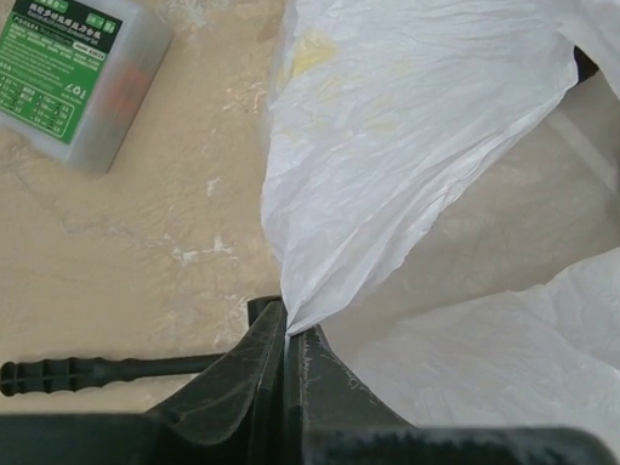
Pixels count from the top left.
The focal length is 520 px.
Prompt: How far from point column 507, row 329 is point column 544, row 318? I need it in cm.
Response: Roughly 2.0 cm.

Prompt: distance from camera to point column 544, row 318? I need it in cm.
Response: Roughly 27.8 cm.

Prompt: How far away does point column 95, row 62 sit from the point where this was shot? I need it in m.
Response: Roughly 0.307 m.

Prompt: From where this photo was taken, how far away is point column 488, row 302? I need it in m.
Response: Roughly 0.289 m.

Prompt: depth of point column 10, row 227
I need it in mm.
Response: Roughly 368 mm.

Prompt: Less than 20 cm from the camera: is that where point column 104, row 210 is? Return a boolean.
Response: False

